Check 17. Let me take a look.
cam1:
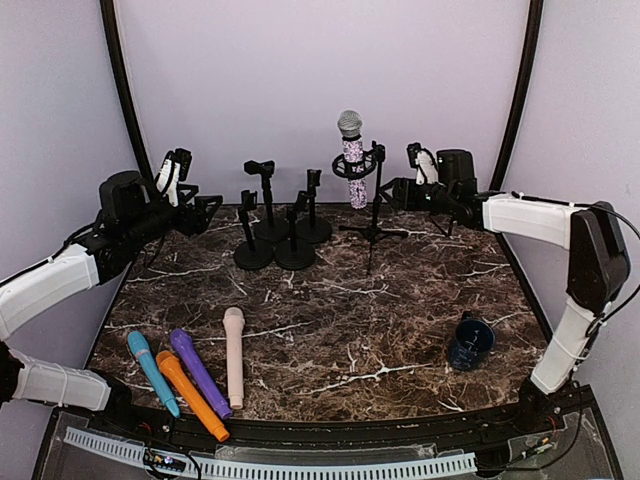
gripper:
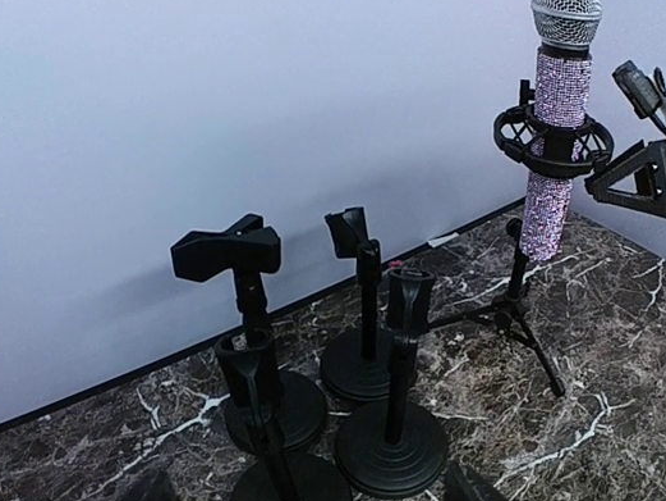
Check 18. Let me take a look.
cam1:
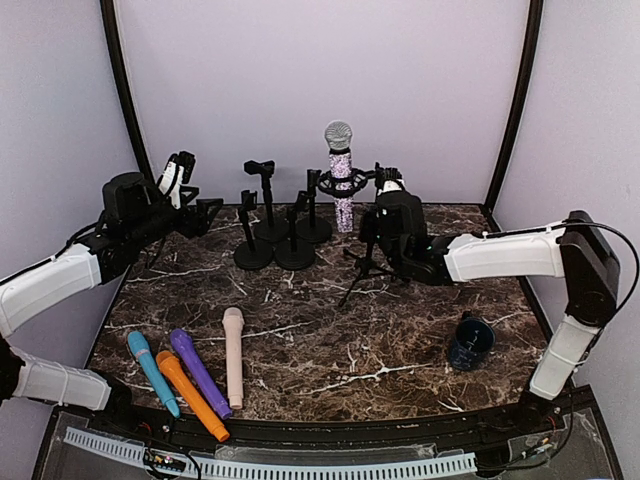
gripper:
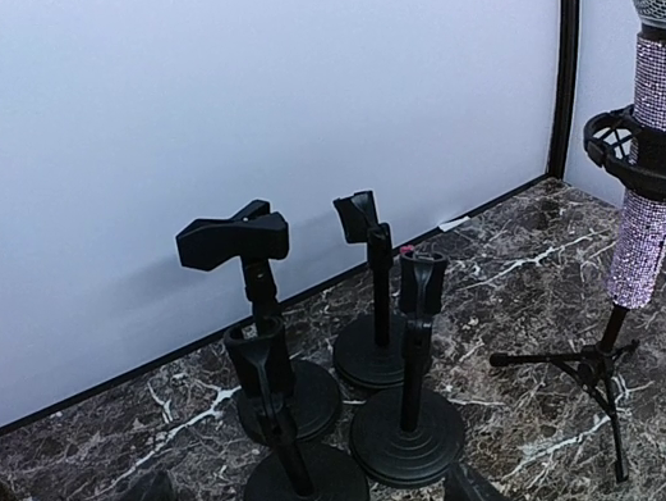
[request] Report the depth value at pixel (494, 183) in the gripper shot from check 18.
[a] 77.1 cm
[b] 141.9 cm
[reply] a
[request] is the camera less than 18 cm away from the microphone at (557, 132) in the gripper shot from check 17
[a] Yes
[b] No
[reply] b
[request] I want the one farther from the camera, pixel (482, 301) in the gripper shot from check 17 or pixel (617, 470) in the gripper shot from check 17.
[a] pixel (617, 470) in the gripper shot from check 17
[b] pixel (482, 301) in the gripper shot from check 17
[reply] b
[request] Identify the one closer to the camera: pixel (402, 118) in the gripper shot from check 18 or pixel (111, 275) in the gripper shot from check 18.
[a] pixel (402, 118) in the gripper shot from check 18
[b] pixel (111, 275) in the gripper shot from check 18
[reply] b
